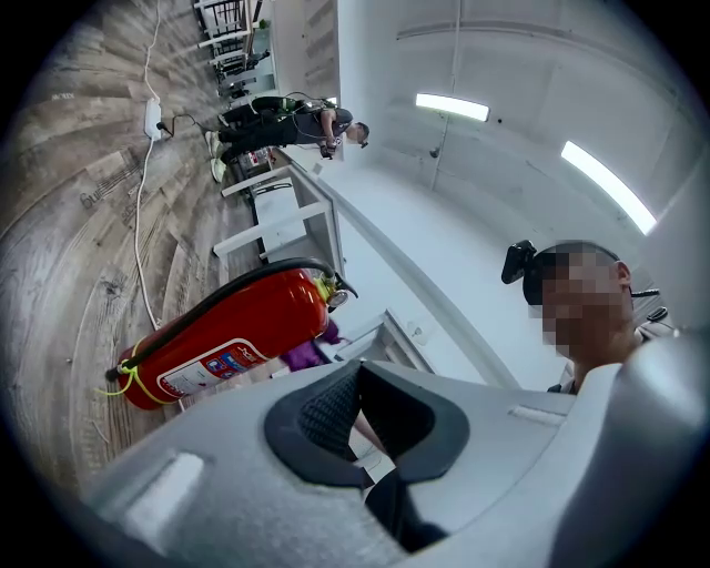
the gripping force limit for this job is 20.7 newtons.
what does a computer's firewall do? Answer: it filters network traffic and blocks connections that aren't allowed.
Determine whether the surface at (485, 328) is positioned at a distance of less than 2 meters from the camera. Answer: Yes.
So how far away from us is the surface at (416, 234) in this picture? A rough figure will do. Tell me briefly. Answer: Relative to the camera, the surface at (416, 234) sits at a depth of 2.0 meters.
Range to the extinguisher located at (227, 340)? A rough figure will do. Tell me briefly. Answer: In this image, the depth of the extinguisher located at (227, 340) is roughly 0.2 meters.
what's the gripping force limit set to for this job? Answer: it's set to 20.7 newtons.
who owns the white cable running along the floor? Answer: i can't tell who owns it from a photo.
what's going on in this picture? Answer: it's a sideways fisheye view of a room with a wood-look floor, showing a red fire extinguisher, white furniture and two people wearing head-mounted gear, with part of a grey gripper up close.
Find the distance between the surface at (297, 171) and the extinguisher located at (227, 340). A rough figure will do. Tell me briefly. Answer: As the crow flies, the surface at (297, 171) to the extinguisher located at (227, 340) is 1.5 meters.
